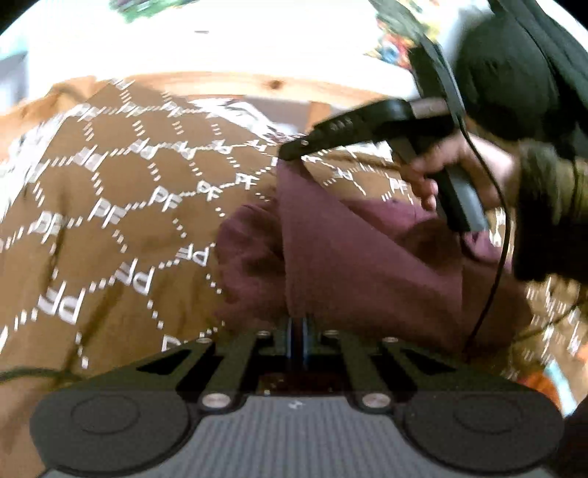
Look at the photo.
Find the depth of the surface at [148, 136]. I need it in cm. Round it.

28cm

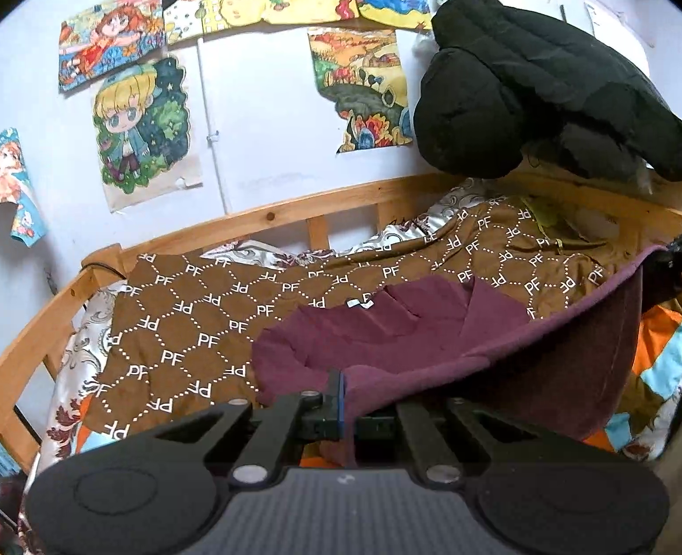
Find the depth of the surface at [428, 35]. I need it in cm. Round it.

77cm

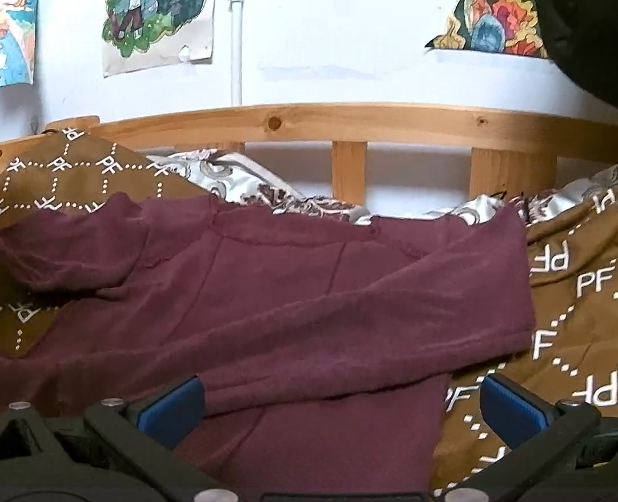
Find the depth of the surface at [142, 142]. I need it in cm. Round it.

66cm

